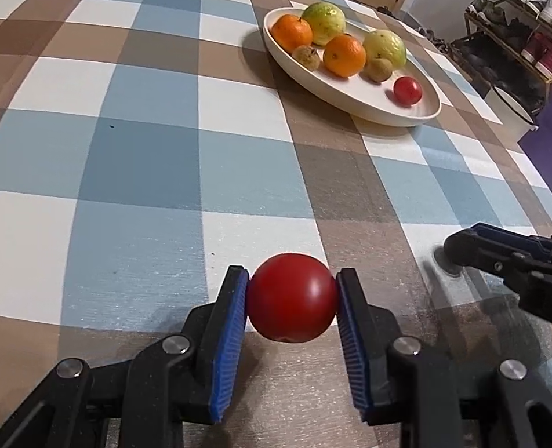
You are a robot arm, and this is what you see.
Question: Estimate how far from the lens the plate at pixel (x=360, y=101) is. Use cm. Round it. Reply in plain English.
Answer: The estimated depth of the plate at pixel (x=360, y=101) from the camera is 29 centimetres.

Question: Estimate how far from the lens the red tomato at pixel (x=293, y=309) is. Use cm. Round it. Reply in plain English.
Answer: The estimated depth of the red tomato at pixel (x=293, y=309) from the camera is 11 centimetres.

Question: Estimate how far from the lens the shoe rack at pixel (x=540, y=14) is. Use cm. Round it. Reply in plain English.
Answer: The estimated depth of the shoe rack at pixel (x=540, y=14) from the camera is 115 centimetres.

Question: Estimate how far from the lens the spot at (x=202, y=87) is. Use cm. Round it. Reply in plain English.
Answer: The estimated depth of the spot at (x=202, y=87) from the camera is 27 centimetres.

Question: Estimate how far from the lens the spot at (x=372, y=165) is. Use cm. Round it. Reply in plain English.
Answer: The estimated depth of the spot at (x=372, y=165) from the camera is 29 centimetres.

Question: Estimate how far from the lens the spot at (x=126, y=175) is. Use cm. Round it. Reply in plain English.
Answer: The estimated depth of the spot at (x=126, y=175) from the camera is 20 centimetres.

